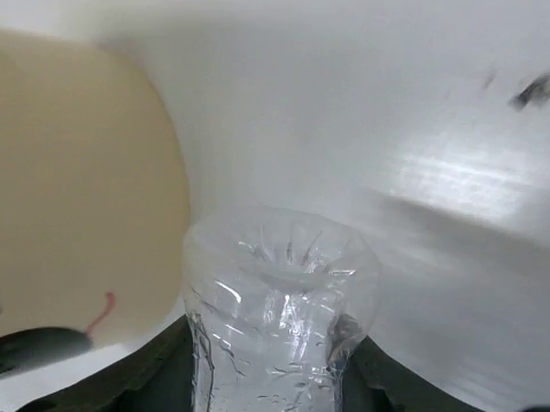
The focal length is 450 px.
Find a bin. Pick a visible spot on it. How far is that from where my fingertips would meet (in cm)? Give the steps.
Where the fingertips would meet: pixel (266, 324), depth ≈ 14.9 cm
Bin: pixel (22, 201), depth ≈ 18.2 cm
Forward = object depth - fingertip depth = 18.2 - 14.9 = 3.3 cm
Right of the fingertips ≈ -10.1 cm
Down from the fingertips ≈ -4.6 cm
Total distance = sqrt(forward^2 + right^2 + down^2) = sqrt(3.3^2 + (-10.1)^2 + (-4.6)^2) = 11.6 cm
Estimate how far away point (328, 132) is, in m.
0.186
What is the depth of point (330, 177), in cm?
19.0
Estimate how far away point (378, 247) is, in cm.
18.2
